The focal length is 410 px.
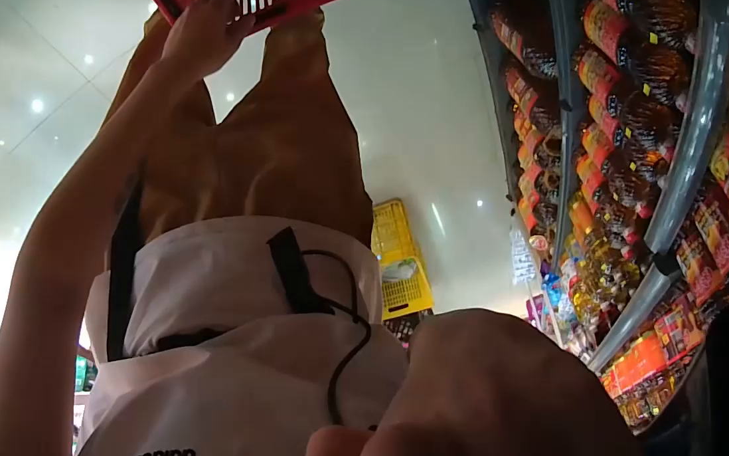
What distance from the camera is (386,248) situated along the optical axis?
1.883m

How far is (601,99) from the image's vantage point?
26.79 inches

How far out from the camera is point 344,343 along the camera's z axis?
0.332 meters

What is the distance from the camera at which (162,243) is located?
414mm

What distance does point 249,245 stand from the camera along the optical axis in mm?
414

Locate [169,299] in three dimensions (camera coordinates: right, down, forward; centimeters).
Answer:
(-19.3, 7.4, 37.2)

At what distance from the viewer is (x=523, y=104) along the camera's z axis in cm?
114.7

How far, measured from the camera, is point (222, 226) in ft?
1.396

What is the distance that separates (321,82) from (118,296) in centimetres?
49.5

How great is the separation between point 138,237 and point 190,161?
5.00 inches

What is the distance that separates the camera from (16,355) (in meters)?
0.202

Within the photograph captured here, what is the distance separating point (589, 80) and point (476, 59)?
0.771m

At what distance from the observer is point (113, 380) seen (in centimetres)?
33.2

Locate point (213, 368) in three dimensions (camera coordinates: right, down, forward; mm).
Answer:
(-106, 104, 270)

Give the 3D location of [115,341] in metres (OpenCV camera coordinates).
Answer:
(-0.269, 0.130, 0.377)

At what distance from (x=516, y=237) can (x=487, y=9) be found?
1.759 m

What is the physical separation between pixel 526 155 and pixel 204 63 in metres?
1.288

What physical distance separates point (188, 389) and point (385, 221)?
1.703 meters
